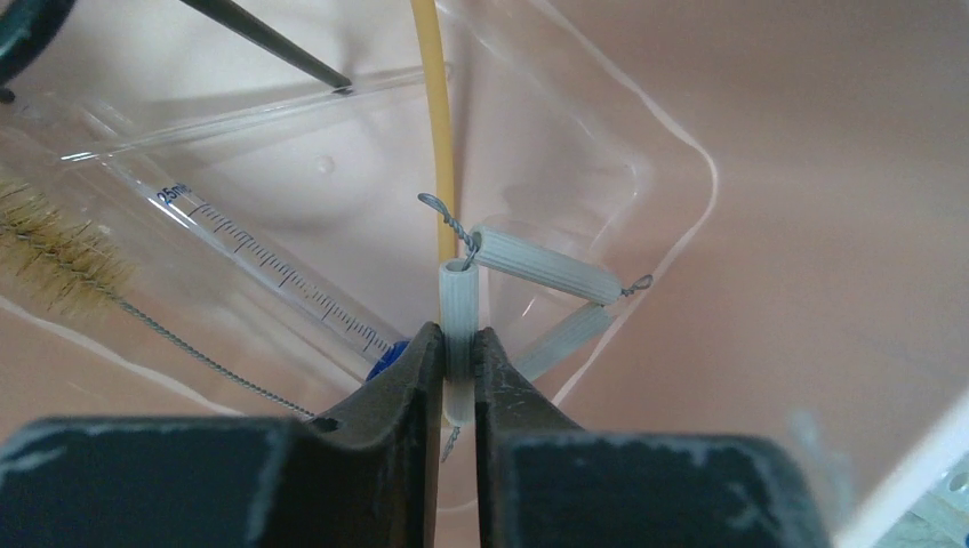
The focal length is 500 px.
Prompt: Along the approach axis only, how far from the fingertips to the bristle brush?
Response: 1.6 cm

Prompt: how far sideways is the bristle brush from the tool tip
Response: 12.2 cm left

